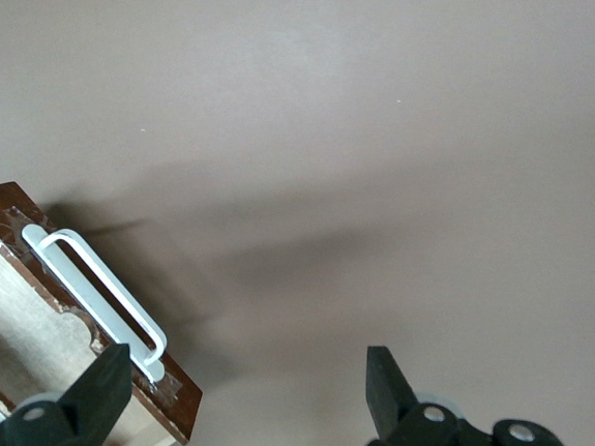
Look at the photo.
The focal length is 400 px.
Prompt: is the white bar handle seen at (97,295) on the gripper's right side
Response: No

Prompt: Determine the axial distance between the fingertips and the white bar handle seen at (97,295). (in inches)
Response: 9.4 inches

